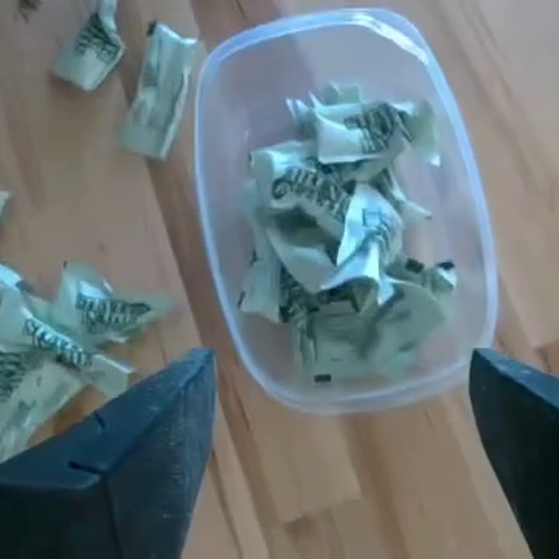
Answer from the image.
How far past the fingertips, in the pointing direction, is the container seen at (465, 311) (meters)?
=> 0.10 m
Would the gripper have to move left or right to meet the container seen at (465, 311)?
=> right
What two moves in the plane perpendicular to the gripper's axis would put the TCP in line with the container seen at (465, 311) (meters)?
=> 0.06 m right / 0.03 m down
